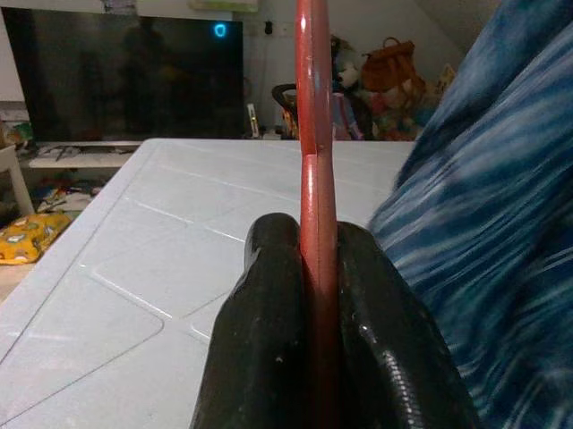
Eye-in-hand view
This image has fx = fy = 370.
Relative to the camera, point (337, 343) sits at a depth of 68 millimeters.
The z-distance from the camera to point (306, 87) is 89 millimeters.
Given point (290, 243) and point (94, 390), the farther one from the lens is point (94, 390).
